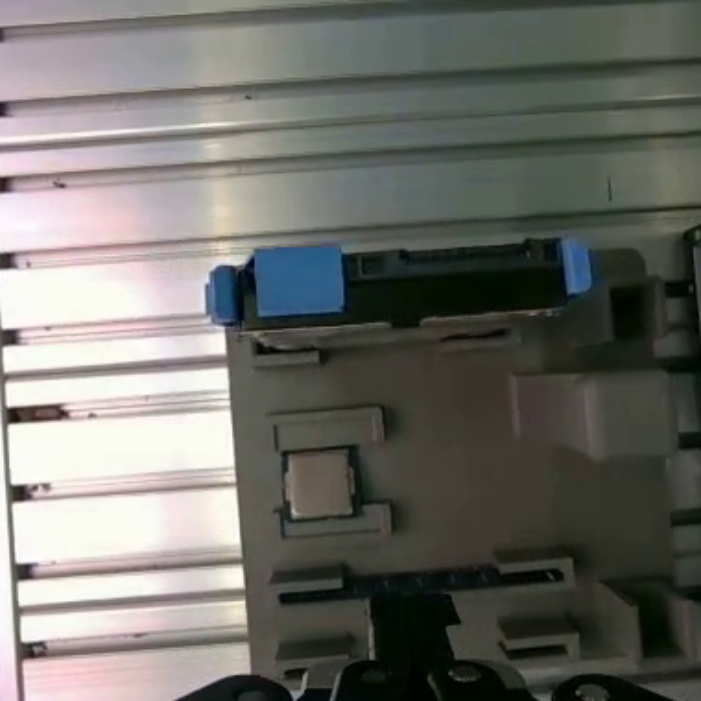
Pushing the disk to the holder located at (473, 449) moves it, in depth from the camera, farther
The chip lies, in relation to the holder located at (473, 449), on the left side of it in the image.
In terms of distance from the viewer, the disk is, compared with the chip, closer.
